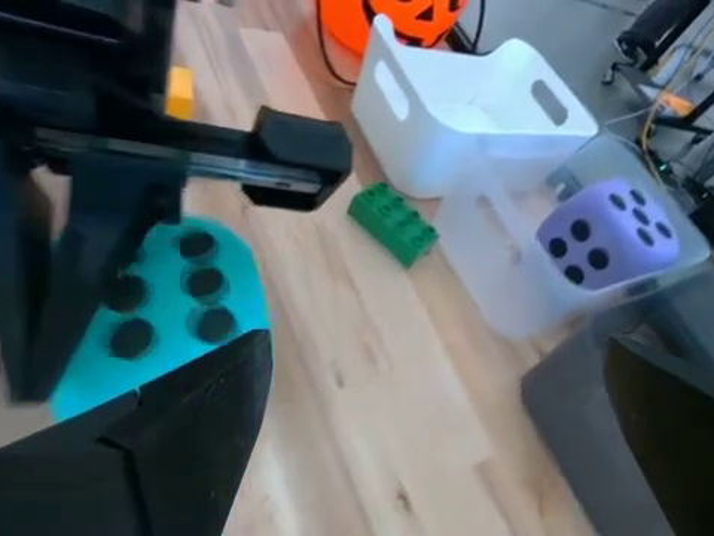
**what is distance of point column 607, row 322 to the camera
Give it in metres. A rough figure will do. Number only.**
0.30

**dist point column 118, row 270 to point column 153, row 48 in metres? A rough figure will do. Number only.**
0.07

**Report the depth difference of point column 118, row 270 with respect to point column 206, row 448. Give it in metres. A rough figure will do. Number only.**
0.08

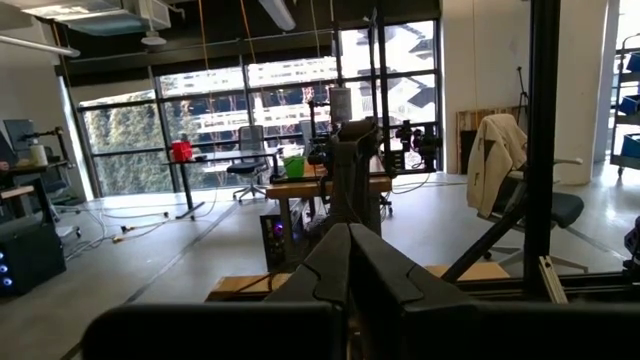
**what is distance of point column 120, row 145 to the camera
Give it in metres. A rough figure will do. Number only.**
5.02

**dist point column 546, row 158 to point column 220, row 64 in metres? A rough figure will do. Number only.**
4.70

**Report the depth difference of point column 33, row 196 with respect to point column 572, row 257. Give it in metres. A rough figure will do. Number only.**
1.31

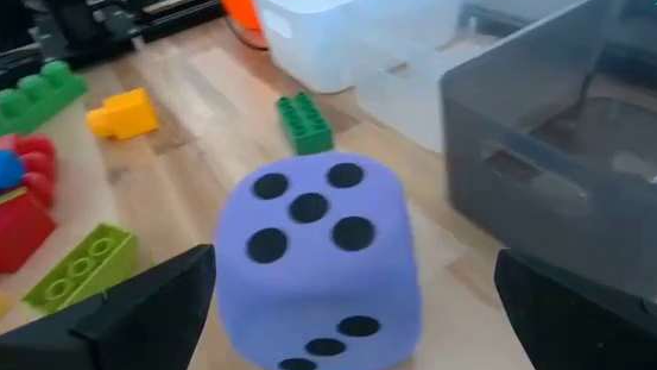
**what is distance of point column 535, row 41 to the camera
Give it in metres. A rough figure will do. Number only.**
0.25

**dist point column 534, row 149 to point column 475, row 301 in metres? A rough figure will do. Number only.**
0.08

